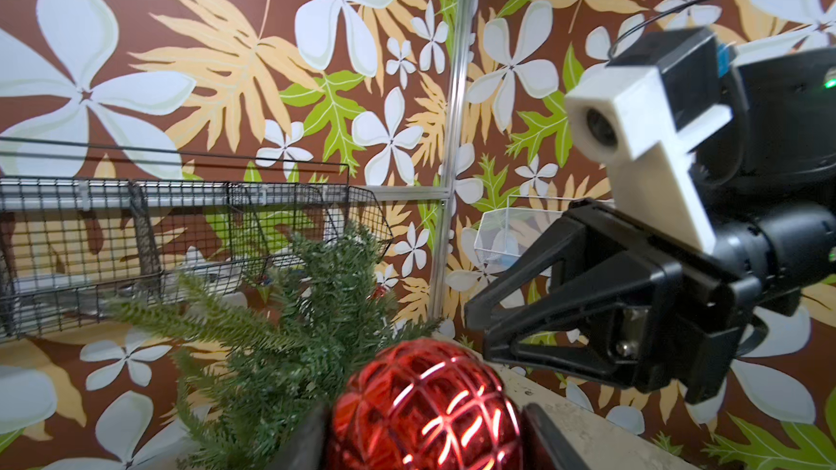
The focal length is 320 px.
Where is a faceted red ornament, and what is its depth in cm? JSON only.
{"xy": [424, 446], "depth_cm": 6.8}
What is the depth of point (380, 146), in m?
0.745
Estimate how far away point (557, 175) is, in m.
0.749
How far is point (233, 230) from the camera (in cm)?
54.1
